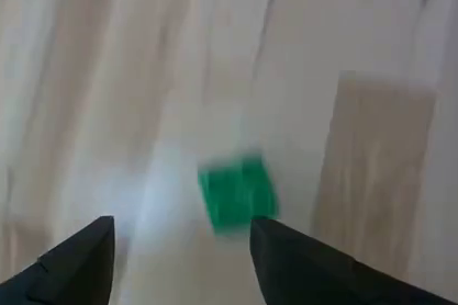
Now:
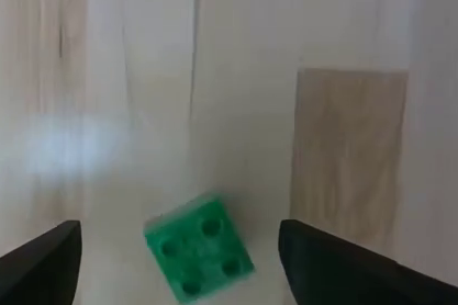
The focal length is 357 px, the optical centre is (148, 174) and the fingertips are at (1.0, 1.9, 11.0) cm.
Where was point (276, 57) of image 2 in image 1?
[322, 65]
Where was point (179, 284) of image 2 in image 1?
[216, 211]
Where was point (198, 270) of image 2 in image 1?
[233, 201]
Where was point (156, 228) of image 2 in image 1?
[207, 171]
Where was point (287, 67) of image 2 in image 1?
[330, 74]
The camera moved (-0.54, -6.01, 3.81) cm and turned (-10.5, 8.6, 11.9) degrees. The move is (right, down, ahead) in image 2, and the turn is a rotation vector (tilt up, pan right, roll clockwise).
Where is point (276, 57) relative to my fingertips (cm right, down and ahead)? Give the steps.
Same point in image 1: (322, 65)
Lens distortion: small
With the camera's turn undone = (322, 65) rotated by (10.5, -8.6, -11.9) degrees = (238, -33)
Parallax in y = -33 − 57 = -90 px
Pixels from centre = -33 − 174 = -207 px
Depth = (focal length × move down − pixels from centre × move ahead) ÷ parallax = (357 × (-6.01) − (-207) × 3.81) ÷ (-90) = (-2145.57 − (-788.67)) ÷ (-90) = -1356.9 ÷ (-90) = 15.1 cm
Right of the camera = (x − centre x) × depth ÷ focal length = (276 − 148) × 15.1 ÷ 357 = 5.4 cm
Down from the camera = (y − centre y) × depth ÷ focal length = (57 − 174) × 15.1 ÷ 357 = -4.9 cm
From the fingertips = (right, down, depth) − fingertips = (5.4, -4.9, 15.1) − (1.0, 1.9, 11.0) = (4.4, -6.8, 4.1) cm
Between the fingers? no
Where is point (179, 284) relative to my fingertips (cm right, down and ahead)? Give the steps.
Same point in image 1: (216, 211)
Lens distortion: small
With the camera's turn undone = (216, 211) rotated by (10.5, -8.6, -11.9) degrees = (161, 137)
Parallax in y = 137 − 284 = -147 px
Pixels from centre = 137 − 174 = -37 px
Depth = (focal length × move down − pixels from centre × move ahead) ÷ parallax = (357 × (-6.01) − (-37) × 3.81) ÷ (-147) = (-2145.57 − (-140.97)) ÷ (-147) = -2004.6 ÷ (-147) = 13.6 cm
Right of the camera = (x − centre x) × depth ÷ focal length = (179 − 148) × 13.6 ÷ 357 = 1.2 cm
Down from the camera = (y − centre y) × depth ÷ focal length = (284 − 174) × 13.6 ÷ 357 = 4.2 cm
From the fingertips = (right, down, depth) − fingertips = (1.2, 4.2, 13.6) − (1.0, 1.9, 11.0) = (0.2, 2.3, 2.6) cm
Between the fingers? no
